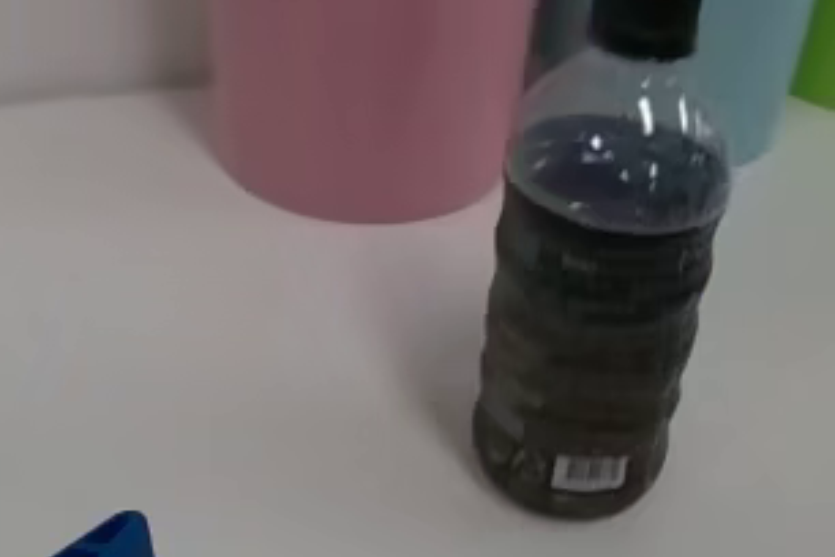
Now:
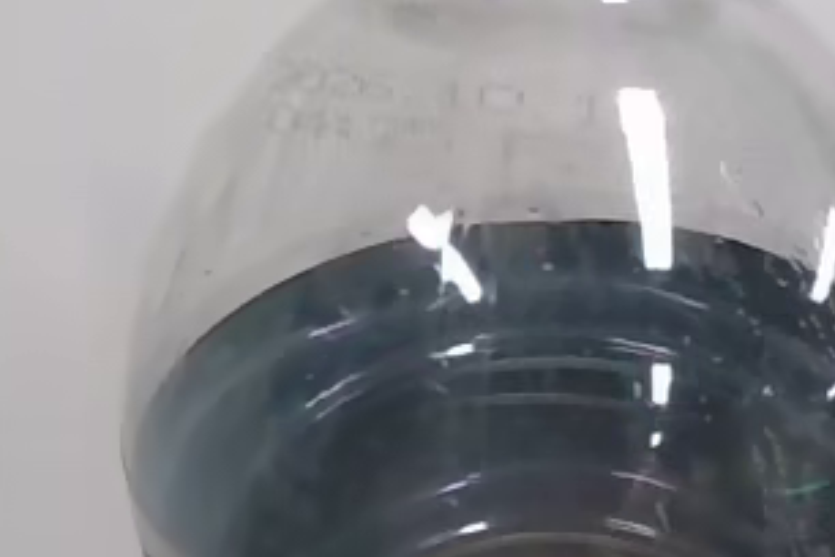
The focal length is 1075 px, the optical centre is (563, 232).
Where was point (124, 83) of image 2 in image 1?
out of view
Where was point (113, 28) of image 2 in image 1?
out of view
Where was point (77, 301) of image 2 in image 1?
out of view
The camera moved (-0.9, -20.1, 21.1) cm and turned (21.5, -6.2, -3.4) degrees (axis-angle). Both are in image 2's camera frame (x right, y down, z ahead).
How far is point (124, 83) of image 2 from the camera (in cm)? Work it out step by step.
Match in image 1: out of view, so can't triangulate
Depth ≈ 29.7 cm
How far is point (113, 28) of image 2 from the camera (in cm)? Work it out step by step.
Match in image 1: out of view, so can't triangulate
Depth ≈ 29.5 cm
